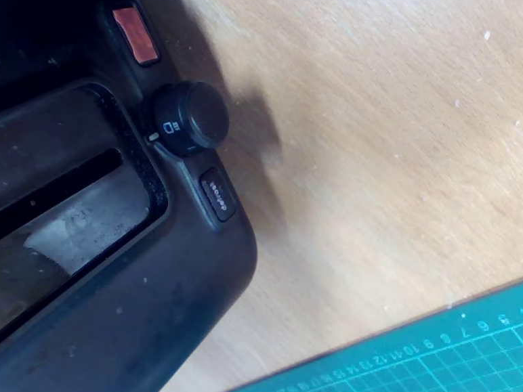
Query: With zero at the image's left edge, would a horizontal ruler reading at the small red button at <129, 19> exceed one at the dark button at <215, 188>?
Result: No.
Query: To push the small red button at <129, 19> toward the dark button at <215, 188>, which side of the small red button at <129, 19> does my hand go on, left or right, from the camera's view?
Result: Left.
